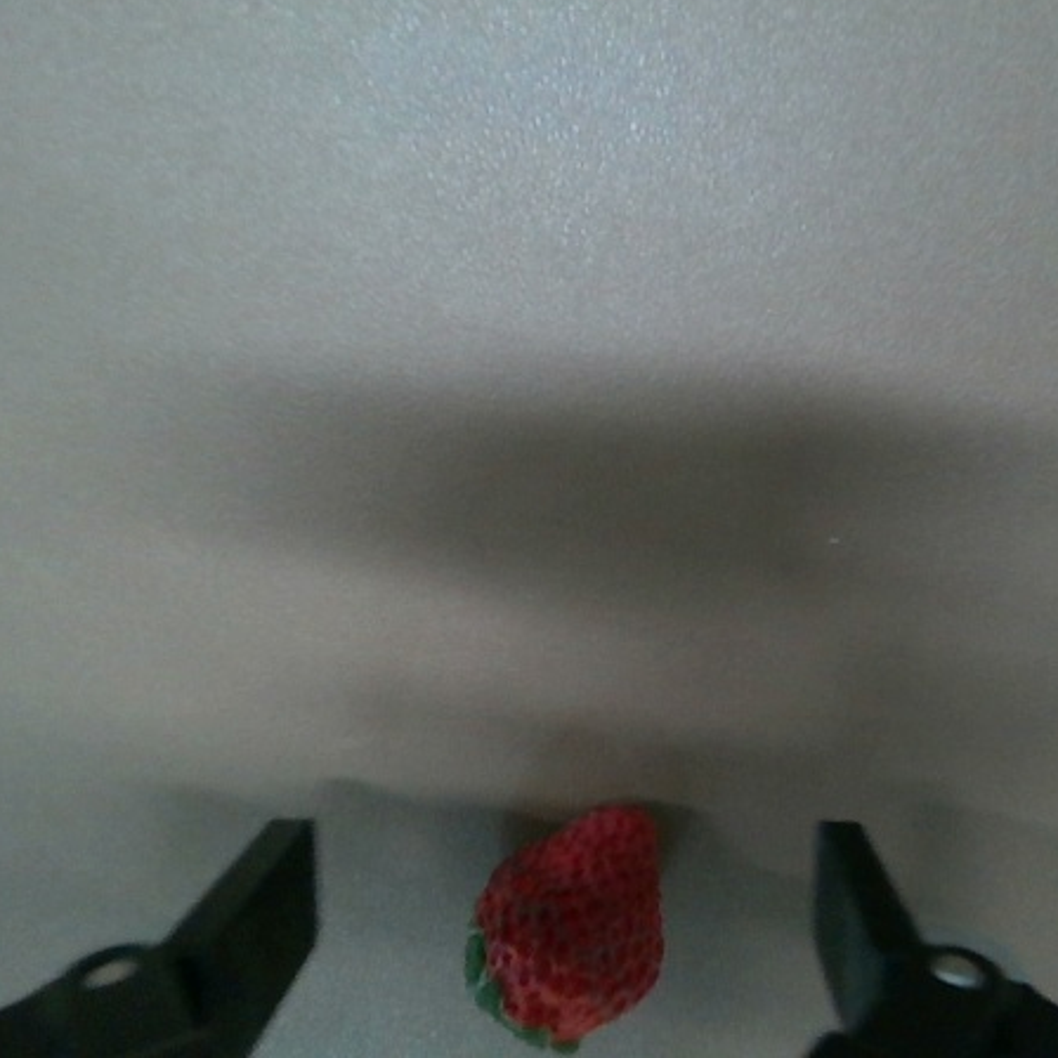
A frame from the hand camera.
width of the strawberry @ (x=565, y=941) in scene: 1.4 inches
